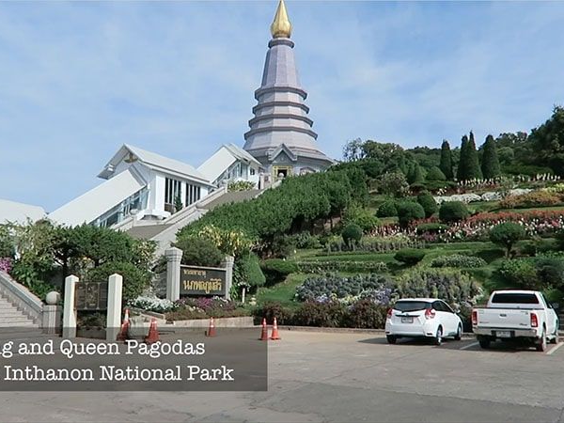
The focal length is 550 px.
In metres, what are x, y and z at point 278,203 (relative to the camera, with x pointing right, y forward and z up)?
(-0.22, 35.57, 0.51)

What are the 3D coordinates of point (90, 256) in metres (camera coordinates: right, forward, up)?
(-7.17, 20.49, -1.67)

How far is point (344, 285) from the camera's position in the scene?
25.3 metres

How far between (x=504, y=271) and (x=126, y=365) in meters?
17.8

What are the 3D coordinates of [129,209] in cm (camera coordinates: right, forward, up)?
(-1123, 4027, 17)

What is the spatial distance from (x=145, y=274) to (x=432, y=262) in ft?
45.8

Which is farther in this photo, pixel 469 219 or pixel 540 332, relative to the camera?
pixel 469 219

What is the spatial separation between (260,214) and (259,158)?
33.3 m

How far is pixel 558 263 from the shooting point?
22128 millimetres

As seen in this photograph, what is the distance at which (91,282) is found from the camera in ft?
56.9

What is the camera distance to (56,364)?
11.6 meters

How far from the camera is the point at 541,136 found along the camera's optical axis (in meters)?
64.0

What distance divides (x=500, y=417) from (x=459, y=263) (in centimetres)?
2011

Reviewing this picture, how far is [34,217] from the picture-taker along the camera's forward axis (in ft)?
106

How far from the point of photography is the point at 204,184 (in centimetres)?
4847

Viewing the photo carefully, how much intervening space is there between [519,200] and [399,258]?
15.4 m

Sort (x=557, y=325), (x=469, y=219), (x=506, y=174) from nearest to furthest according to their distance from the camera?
(x=557, y=325) < (x=469, y=219) < (x=506, y=174)

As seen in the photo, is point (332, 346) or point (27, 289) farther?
point (27, 289)

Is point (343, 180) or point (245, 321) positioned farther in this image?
point (343, 180)

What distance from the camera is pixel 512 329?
14.0 meters

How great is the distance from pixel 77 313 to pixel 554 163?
167ft

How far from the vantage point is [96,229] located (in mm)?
20947

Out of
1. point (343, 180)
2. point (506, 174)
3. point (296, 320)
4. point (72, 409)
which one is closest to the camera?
point (72, 409)
